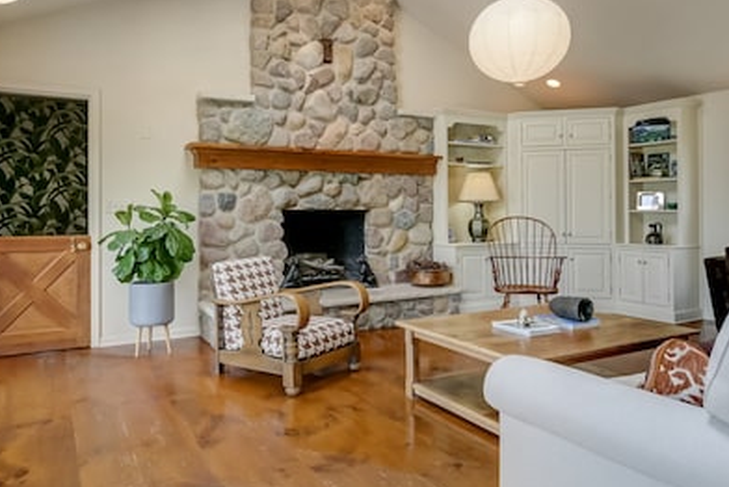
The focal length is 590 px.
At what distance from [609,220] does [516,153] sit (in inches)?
47.3

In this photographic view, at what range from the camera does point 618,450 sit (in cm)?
153

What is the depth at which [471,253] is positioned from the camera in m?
6.27

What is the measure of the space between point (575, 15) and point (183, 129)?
366 centimetres

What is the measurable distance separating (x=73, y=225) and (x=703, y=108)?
21.5ft

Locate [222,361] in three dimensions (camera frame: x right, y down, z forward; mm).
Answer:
(-972, 797, 4050)

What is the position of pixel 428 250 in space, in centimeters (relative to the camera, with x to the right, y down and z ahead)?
(69, 6, 632)

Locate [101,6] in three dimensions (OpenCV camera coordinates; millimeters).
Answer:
(-2213, -1998, 4801)

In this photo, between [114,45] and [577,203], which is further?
[577,203]

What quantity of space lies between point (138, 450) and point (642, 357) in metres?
3.66

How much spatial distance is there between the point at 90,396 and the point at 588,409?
3.09m

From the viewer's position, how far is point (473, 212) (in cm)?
671

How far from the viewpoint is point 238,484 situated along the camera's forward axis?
247 cm

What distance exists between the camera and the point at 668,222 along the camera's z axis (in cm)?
625

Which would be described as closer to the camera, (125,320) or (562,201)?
(125,320)

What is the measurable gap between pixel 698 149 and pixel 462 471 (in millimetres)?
4751

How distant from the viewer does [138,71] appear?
4.95m

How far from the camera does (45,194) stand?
6088 millimetres

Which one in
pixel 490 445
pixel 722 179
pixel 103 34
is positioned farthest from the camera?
pixel 722 179

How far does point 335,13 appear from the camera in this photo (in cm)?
579

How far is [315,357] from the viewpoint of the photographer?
12.6 feet

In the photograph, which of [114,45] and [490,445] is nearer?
[490,445]

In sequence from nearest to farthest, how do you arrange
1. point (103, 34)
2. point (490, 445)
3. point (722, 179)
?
1. point (490, 445)
2. point (103, 34)
3. point (722, 179)
